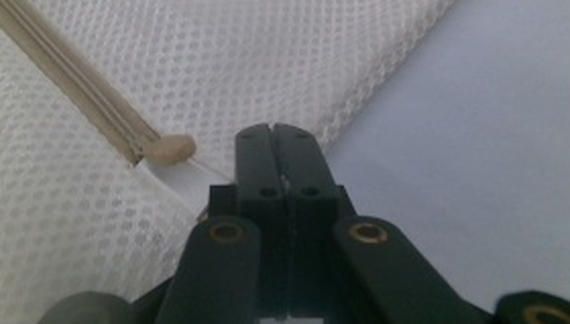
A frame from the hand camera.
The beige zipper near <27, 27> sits 151 millimeters from the camera.
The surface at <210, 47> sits 148 millimeters from the camera.
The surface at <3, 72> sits 130 millimeters from the camera.
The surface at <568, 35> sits 167 millimeters from the camera.
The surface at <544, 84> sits 158 millimeters from the camera.
